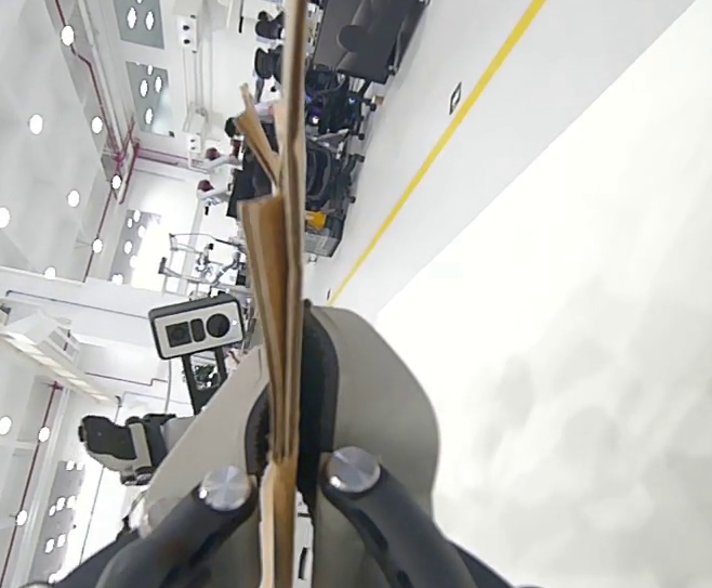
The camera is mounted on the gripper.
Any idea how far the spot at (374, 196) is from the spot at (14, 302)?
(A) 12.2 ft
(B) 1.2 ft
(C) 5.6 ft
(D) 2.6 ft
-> A
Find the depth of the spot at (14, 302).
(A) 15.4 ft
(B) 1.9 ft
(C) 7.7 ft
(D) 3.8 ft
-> A
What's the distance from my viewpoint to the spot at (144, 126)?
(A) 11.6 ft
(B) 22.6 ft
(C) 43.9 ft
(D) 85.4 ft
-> B
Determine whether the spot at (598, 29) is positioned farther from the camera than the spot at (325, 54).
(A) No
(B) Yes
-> A
